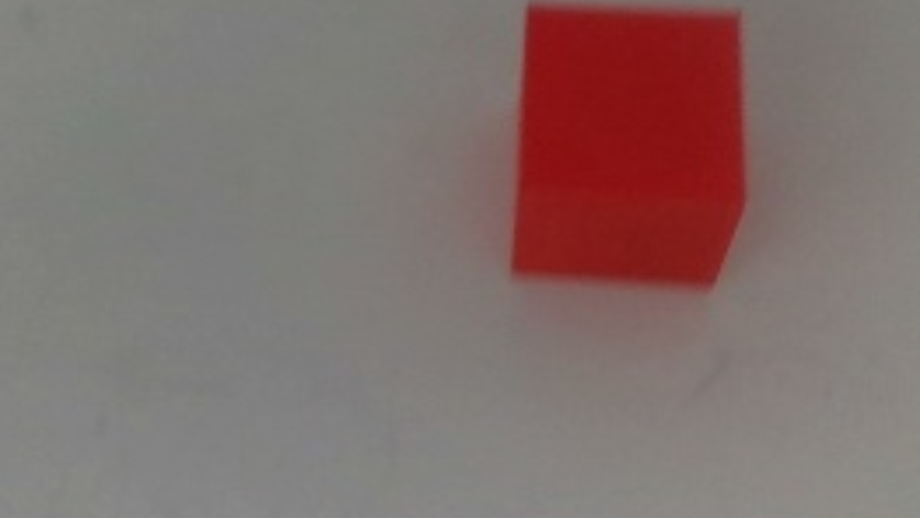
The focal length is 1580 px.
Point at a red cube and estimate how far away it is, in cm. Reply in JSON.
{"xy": [631, 78], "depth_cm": 35.9}
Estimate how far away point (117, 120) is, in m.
0.417
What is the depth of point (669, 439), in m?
0.372
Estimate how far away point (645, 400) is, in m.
0.376
